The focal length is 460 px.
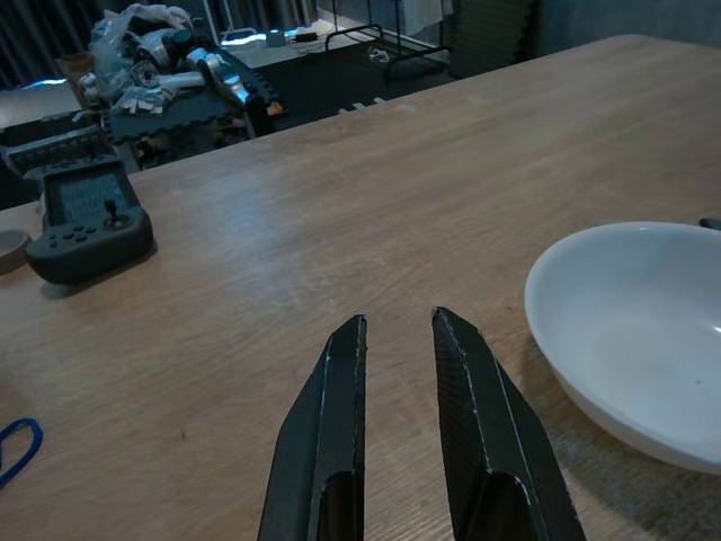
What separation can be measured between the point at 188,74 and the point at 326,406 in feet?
4.72

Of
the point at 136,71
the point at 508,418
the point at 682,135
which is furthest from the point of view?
the point at 136,71

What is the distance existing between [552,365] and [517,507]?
15.2 centimetres

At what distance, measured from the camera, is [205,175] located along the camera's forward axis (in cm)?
49.1

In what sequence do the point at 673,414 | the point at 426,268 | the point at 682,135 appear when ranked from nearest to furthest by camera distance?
the point at 673,414 < the point at 426,268 < the point at 682,135

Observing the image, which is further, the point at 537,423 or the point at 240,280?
the point at 240,280

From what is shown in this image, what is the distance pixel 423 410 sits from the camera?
238 mm

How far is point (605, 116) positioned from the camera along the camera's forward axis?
502 millimetres

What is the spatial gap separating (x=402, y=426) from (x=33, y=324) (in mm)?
278

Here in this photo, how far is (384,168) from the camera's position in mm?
463

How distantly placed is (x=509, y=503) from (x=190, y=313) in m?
0.29

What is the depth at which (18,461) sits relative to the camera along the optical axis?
240 mm

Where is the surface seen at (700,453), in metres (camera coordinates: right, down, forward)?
(0.123, 0.068, 0.168)

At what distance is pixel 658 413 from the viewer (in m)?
0.22

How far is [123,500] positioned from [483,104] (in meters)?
0.54

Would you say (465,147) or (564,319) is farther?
(465,147)

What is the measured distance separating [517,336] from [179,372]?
0.670ft

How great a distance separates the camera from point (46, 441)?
248 mm

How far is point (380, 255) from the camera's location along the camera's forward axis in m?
0.35

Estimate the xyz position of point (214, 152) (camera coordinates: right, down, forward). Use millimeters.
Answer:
(-176, -135, 535)

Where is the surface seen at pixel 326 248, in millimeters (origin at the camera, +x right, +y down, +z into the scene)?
(-31, -16, 366)

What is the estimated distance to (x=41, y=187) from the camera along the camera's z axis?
432 millimetres

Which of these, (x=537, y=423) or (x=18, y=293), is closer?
(x=537, y=423)
